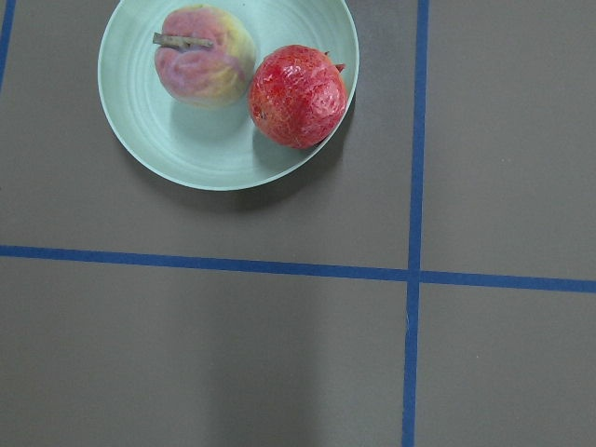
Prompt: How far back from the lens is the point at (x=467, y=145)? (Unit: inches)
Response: The depth of the point at (x=467, y=145) is 15.0 inches.

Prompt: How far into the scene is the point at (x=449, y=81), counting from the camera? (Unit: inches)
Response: The point at (x=449, y=81) has a depth from the camera of 15.4 inches.

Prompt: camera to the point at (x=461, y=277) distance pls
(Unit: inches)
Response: By my estimate, the point at (x=461, y=277) is 14.5 inches from the camera.

